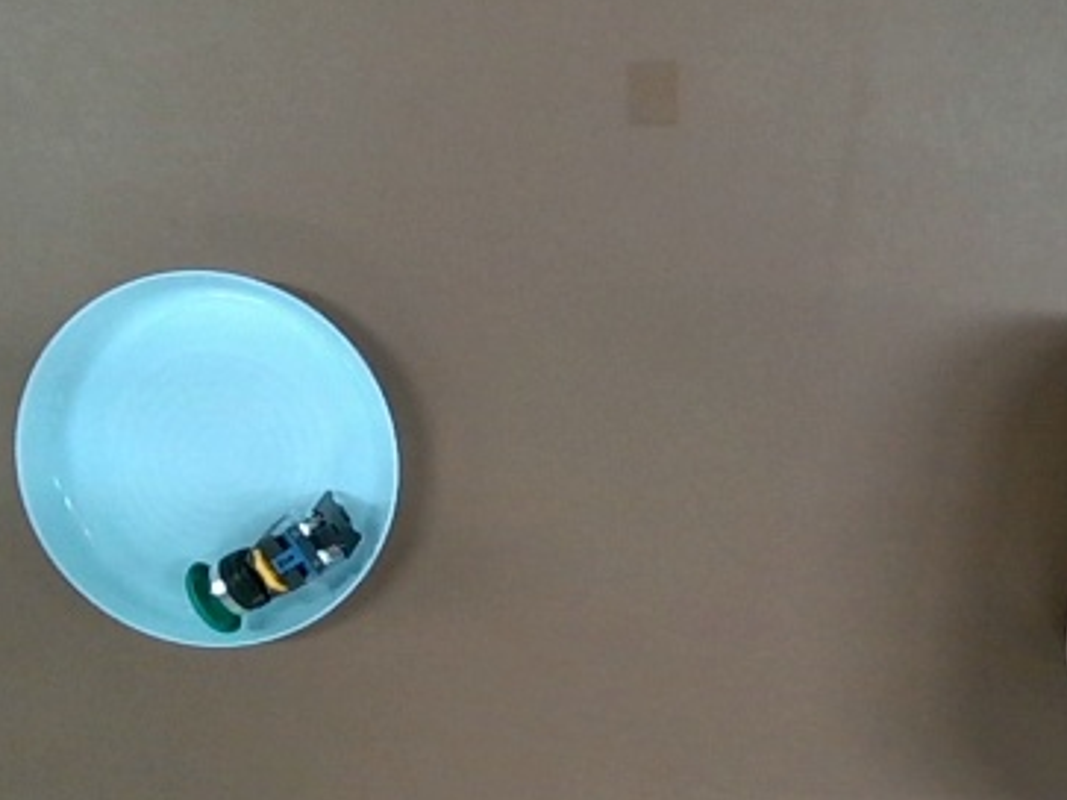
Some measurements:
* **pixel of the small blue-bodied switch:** (286,554)
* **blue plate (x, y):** (169,439)
